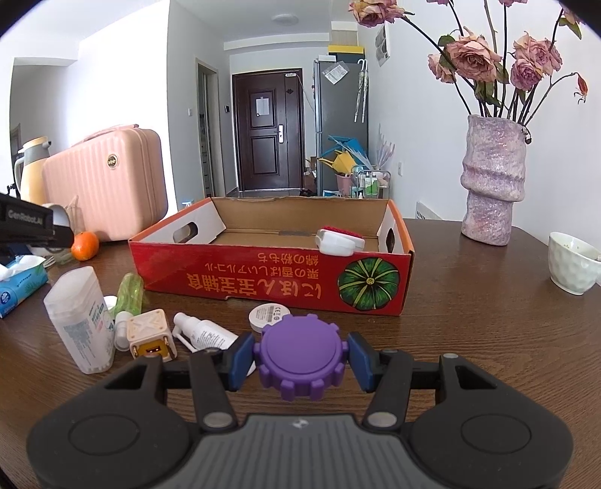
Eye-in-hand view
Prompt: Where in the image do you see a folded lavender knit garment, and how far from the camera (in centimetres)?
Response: I can't find the folded lavender knit garment in this picture.

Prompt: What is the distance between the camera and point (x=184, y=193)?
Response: 280.5 centimeters

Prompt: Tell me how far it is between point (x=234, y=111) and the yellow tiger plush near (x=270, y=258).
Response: This image doesn't seem to have a yellow tiger plush in it.

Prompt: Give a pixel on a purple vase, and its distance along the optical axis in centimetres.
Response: (x=492, y=180), 38.6 centimeters

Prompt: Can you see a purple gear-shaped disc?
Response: yes

